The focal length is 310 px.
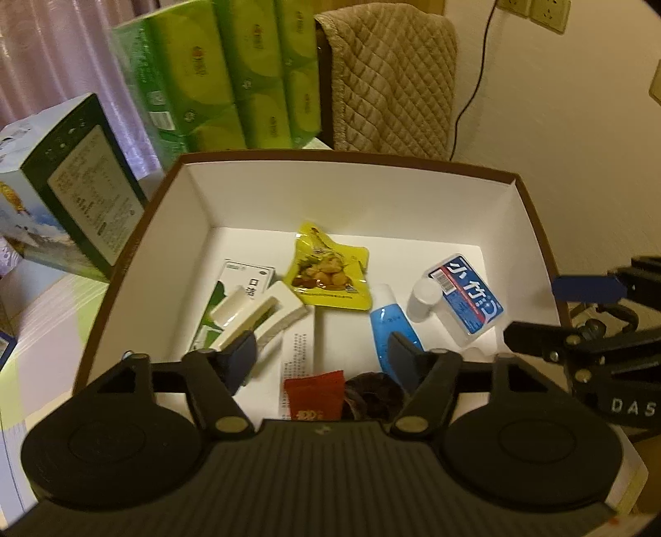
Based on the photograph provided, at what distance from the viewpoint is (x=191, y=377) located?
8.1cm

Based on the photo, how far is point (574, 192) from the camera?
532 millimetres

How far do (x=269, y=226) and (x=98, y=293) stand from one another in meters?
0.24

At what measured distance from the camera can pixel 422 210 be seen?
0.31m

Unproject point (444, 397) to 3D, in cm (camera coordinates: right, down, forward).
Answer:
(3.1, 3.5, 7.0)

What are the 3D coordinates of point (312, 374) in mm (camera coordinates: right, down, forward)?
(-9, 87, 230)

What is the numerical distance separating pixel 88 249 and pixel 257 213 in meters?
0.20

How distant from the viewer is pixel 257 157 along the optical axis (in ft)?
0.89

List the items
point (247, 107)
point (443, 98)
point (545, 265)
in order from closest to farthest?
point (545, 265)
point (247, 107)
point (443, 98)

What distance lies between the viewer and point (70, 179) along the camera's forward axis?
0.738ft

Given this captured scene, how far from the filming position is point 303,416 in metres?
0.19

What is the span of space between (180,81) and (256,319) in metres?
0.23

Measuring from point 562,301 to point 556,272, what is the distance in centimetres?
2.5

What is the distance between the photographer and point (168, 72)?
0.21 metres

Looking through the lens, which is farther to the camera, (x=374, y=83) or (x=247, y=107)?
(x=374, y=83)

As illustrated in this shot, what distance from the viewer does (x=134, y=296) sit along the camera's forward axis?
0.22 metres

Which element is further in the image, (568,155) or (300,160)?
(568,155)

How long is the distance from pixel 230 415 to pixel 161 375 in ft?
0.12

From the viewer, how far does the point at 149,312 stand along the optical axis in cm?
24.1

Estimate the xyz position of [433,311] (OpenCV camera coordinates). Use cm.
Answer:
(11.2, 5.0, 29.9)

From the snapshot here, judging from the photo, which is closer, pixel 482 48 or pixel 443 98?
pixel 482 48

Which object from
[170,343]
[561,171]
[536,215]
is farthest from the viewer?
[561,171]

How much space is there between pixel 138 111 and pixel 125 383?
31.7 centimetres
